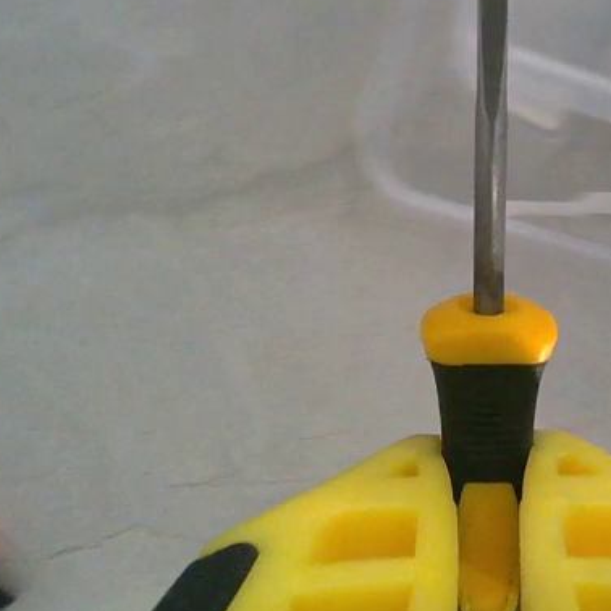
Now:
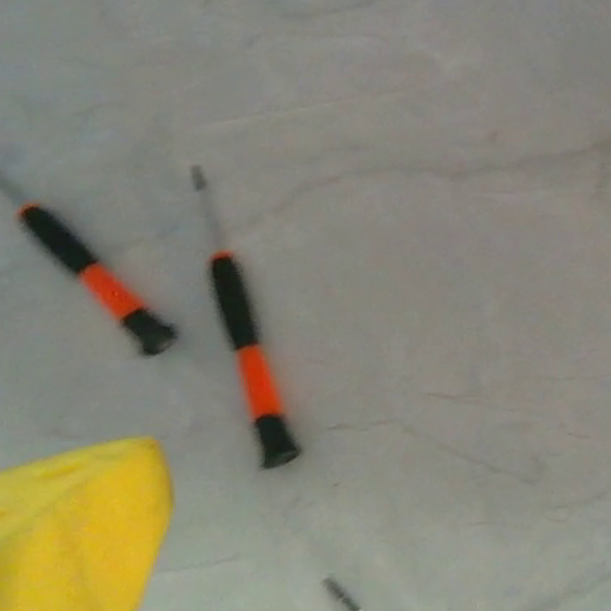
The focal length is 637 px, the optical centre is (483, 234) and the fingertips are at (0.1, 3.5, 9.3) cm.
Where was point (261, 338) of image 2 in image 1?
out of view
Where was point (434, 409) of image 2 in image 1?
[182, 502]
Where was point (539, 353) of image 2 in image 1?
[297, 411]
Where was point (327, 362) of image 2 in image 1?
[40, 477]
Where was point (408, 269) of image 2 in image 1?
[129, 338]
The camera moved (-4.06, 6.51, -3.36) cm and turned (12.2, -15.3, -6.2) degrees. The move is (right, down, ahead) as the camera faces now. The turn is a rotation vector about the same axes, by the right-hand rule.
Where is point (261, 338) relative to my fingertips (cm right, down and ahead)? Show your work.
Same point in image 1: out of view, so can't triangulate
Estimated depth ≈ 27.0 cm
Right of the camera = (x − centre x) × depth ÷ focal length = (261 − 483) × 27.0 ÷ 637 = -9.4 cm
Down from the camera = (y − centre y) × depth ÷ focal length = (338 − 234) × 27.0 ÷ 637 = 4.4 cm
Offset = (right, down, depth) − fingertips = (-9.4, 4.4, 27.0) − (0.1, 3.5, 9.3) = (-9.5, 0.9, 17.7) cm
Would closing now pinch that exact spot? no
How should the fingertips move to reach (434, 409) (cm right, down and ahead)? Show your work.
Same point in image 1: (182, 502)
Lens distortion: small
Corrected for the turn = (182, 502) rotated by (-12.2, 15.3, 6.2) degrees = (316, 617)
Disparity in y = 617 − 409 = 208 px
Pixels from centre = 617 − 234 = 383 px
Depth = (focal length × move down − pixels from centre × move ahead) ÷ disparity = (637 × 6.51 − 383 × (-3.36)) ÷ 208 = (4146.87 − (-1286.88)) ÷ 208 = 5433.75 ÷ 208 = 26.1 cm
Right of the camera = (x − centre x) × depth ÷ focal length = (434 − 483) × 26.1 ÷ 637 = -2.0 cm
Down from the camera = (y − centre y) × depth ÷ focal length = (409 − 234) × 26.1 ÷ 637 = 7.2 cm
Offset = (right, down, depth) − fingertips = (-2.0, 7.2, 26.1) − (0.1, 3.5, 9.3) = (-2.1, 3.7, 16.8) cm
Would closing now pinch that exact spot? no
